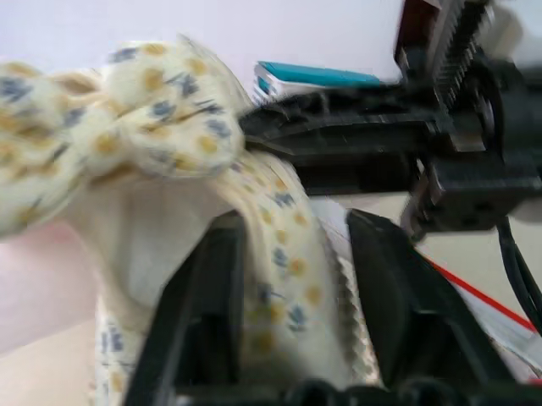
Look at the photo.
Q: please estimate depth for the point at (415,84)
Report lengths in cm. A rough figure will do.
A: Close to 11 cm.
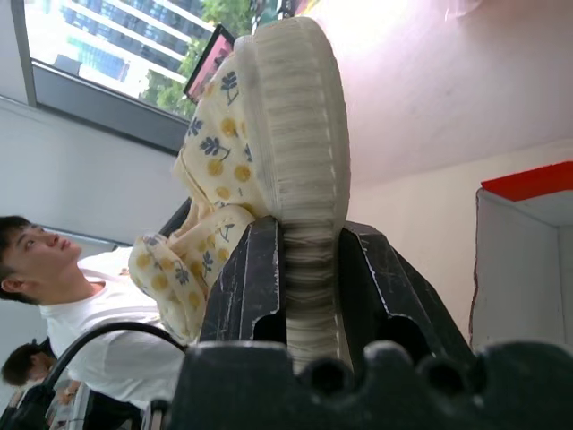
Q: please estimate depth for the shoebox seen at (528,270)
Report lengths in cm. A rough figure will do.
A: Close to 19 cm.
